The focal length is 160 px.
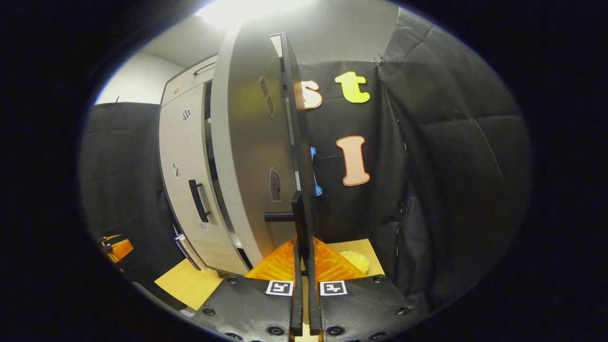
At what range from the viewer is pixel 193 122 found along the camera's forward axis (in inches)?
11.26

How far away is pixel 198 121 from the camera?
0.932 ft

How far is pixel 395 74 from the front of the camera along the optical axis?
509 millimetres

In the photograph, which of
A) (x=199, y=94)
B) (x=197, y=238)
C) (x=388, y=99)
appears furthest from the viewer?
(x=388, y=99)

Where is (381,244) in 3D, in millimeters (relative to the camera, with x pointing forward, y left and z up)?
(819, -506, -522)

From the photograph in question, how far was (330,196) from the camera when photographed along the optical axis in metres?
0.85

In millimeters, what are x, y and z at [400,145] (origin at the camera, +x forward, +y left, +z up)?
(674, -498, 176)

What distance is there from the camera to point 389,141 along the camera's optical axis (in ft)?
2.39

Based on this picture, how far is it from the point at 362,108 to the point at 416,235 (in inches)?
33.74

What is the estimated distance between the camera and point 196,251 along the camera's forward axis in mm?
375

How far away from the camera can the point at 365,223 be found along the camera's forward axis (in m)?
0.86

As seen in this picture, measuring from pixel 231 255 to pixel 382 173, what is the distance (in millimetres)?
830

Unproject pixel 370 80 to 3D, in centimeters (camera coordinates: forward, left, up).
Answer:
(71.1, -40.3, 65.7)

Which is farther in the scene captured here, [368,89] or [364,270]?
[368,89]

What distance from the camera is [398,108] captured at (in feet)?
1.96

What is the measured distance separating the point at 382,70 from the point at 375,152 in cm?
61.0

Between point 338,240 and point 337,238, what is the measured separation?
0.02 metres

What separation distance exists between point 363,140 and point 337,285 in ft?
2.73

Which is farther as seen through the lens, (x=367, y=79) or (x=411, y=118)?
(x=367, y=79)

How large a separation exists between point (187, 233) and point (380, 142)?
3.308 ft

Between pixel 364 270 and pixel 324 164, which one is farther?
pixel 324 164

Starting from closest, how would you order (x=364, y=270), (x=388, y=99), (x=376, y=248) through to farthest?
(x=364, y=270)
(x=388, y=99)
(x=376, y=248)

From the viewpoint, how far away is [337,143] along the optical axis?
0.79 meters
